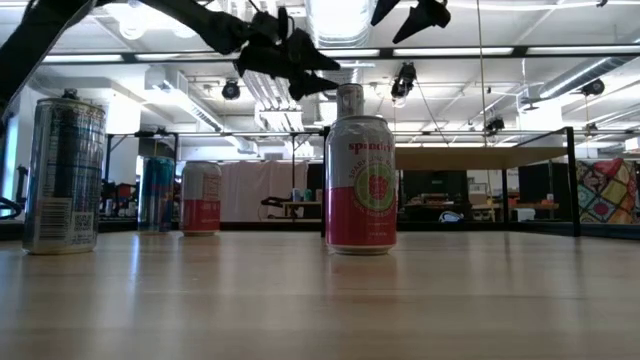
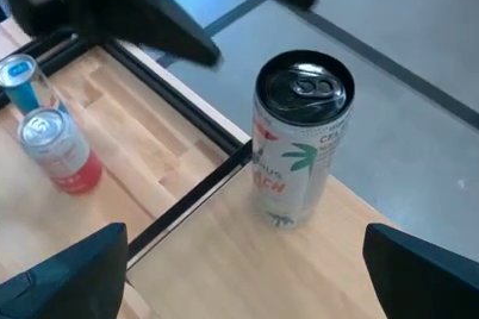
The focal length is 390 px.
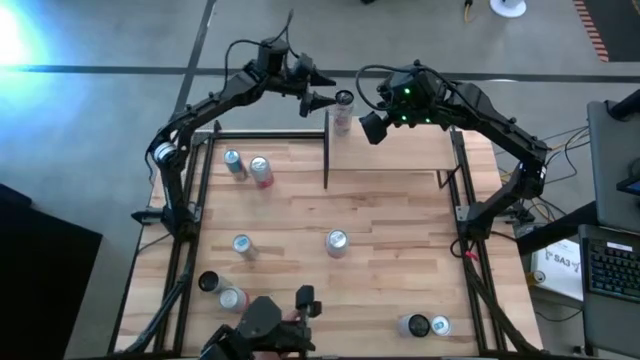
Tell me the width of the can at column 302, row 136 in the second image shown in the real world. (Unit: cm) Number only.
5

